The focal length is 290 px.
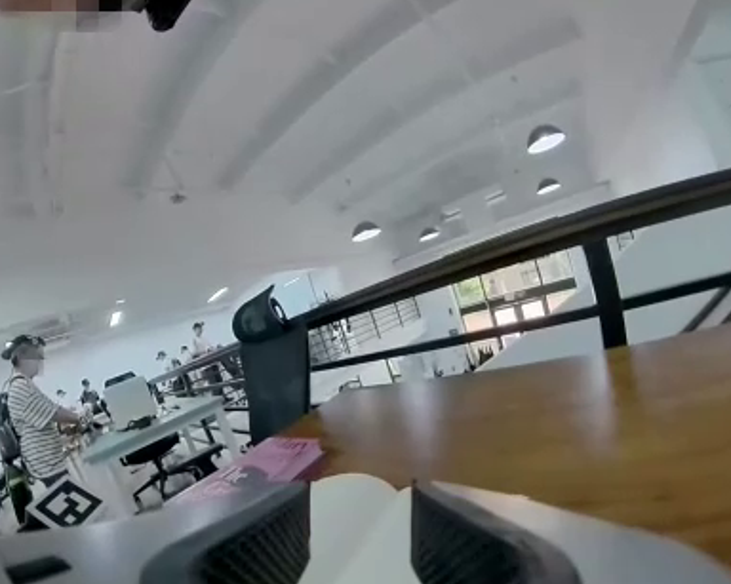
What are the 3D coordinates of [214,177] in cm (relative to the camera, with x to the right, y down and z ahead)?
(-229.2, -182.0, 408.3)

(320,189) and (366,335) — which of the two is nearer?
(320,189)

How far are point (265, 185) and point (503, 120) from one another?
419.1cm

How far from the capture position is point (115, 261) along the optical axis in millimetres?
4039

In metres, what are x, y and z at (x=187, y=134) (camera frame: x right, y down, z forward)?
(-2.138, -2.015, 3.067)

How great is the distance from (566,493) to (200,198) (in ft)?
16.774

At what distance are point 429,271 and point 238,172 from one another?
433.3 cm

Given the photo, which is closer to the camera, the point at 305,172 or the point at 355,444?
the point at 355,444

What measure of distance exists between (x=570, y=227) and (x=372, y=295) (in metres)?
0.580

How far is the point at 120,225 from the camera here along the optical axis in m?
3.563

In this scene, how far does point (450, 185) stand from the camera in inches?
226.45

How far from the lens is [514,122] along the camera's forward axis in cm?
443.8

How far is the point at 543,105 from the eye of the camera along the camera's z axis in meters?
4.134

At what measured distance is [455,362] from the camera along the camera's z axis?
24.251ft

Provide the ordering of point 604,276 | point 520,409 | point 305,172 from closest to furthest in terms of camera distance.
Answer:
1. point 520,409
2. point 604,276
3. point 305,172

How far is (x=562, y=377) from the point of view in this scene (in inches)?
17.10

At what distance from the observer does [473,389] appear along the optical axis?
535 millimetres
